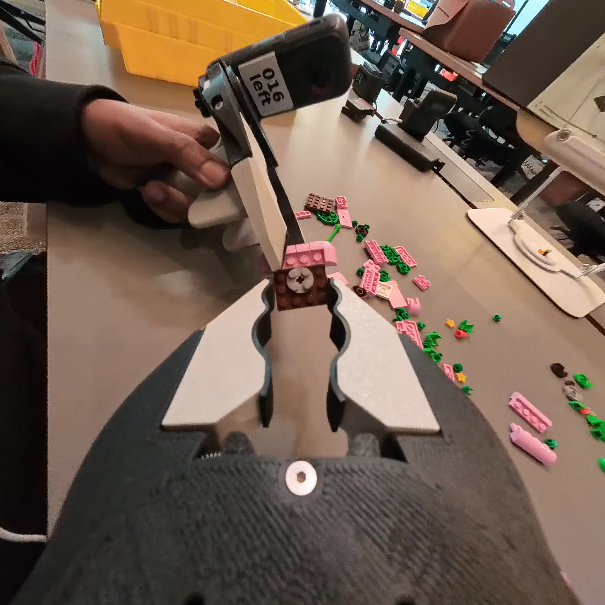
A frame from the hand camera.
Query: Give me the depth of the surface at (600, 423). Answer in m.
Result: I'd say 0.244 metres.
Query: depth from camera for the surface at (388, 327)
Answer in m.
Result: Roughly 0.096 metres.
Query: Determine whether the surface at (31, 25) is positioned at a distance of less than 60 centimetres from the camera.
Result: no
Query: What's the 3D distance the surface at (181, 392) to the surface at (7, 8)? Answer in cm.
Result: It's about 270.1 centimetres.
